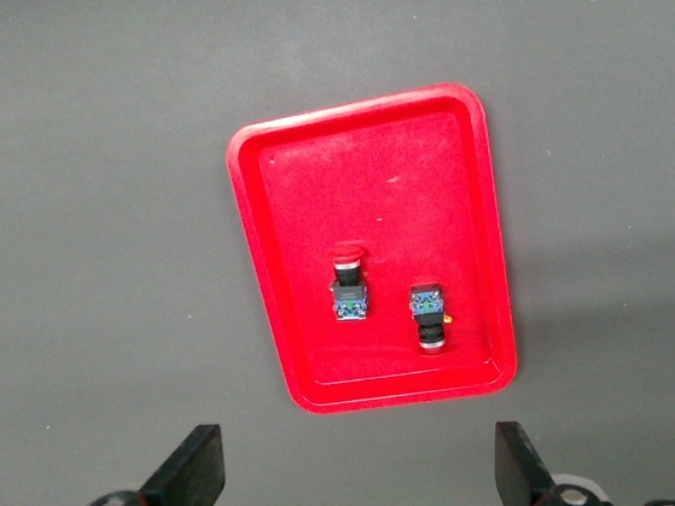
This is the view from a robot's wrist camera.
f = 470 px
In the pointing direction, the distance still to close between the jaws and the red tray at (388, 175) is 34.3 cm.
